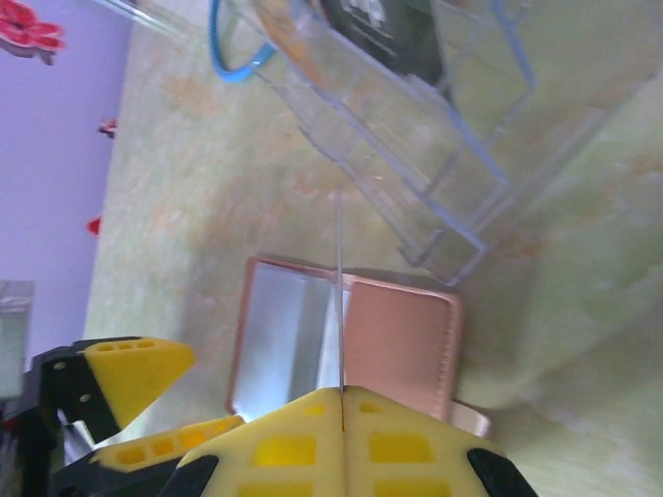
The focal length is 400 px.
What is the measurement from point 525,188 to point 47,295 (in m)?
0.712

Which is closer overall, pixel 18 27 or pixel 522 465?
pixel 522 465

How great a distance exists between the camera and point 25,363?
15.7 centimetres

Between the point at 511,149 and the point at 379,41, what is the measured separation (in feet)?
0.217

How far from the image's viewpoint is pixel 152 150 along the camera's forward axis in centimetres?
48.5

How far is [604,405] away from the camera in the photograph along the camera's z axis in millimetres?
122

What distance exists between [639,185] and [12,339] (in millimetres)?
226

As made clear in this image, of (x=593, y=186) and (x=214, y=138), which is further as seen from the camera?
(x=214, y=138)

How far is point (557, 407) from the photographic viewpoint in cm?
13.1

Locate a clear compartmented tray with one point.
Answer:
(435, 136)

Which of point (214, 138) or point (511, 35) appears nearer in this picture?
point (511, 35)

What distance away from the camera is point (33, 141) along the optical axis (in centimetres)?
62.4

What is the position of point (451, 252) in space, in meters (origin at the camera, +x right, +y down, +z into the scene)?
(0.049, 0.001, 0.169)

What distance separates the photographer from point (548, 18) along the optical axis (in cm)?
15.3

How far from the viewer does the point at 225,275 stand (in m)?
0.307

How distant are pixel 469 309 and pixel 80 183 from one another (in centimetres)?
70.7

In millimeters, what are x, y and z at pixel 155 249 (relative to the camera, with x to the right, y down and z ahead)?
(-189, 0, 426)

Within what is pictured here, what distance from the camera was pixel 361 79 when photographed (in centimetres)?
22.6
